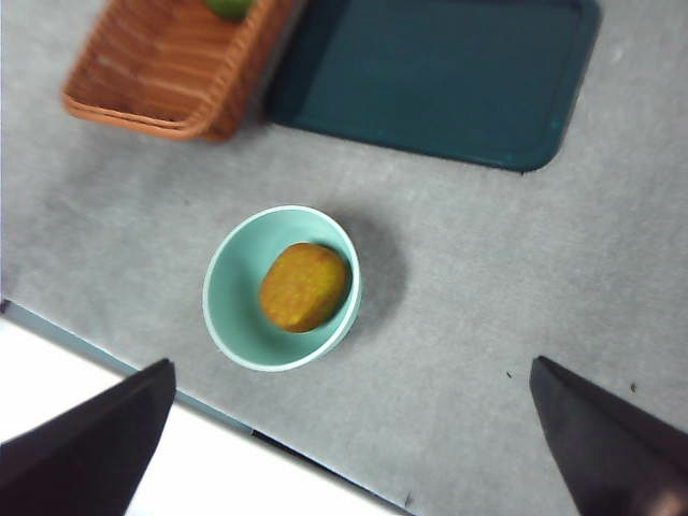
Operator: Which way, up or down in the wrist camera picture, should the jaws move so they point straight at the dark teal tray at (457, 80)?
(a) up (b) down
Robot: (a)
Operator: What's the approach distance from the fingertips to the bowl at (242, 332)?
(a) 0.124 m (b) 0.214 m (c) 0.072 m (d) 0.369 m
Robot: (b)
Operator: The gripper must shift which way to line up with the dark teal tray, left or right?
(a) left (b) right
Robot: (b)
Operator: left or right for the bowl at (242, 332)
(a) left (b) right
Robot: (a)
